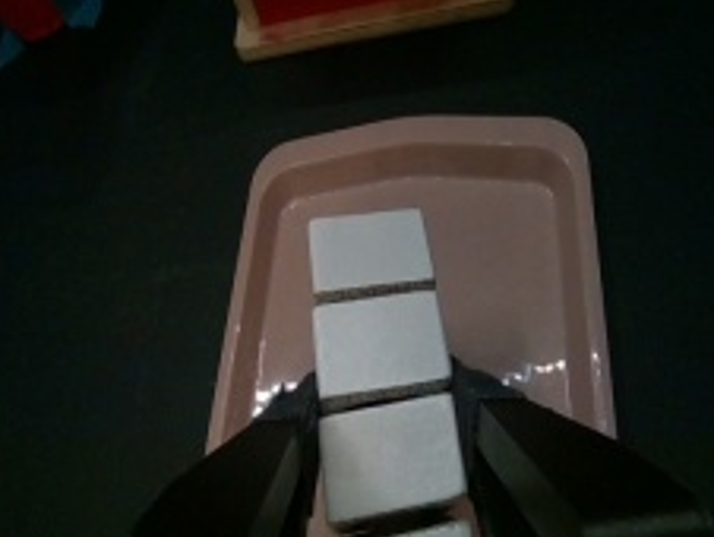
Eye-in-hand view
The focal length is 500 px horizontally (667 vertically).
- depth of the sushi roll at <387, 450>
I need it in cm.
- About 12.2 centimeters.
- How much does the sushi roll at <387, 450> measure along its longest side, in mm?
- About 34 millimeters.
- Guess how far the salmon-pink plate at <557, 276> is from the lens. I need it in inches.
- About 7.9 inches.
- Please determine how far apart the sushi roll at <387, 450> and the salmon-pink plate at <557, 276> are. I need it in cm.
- About 11.3 centimeters.
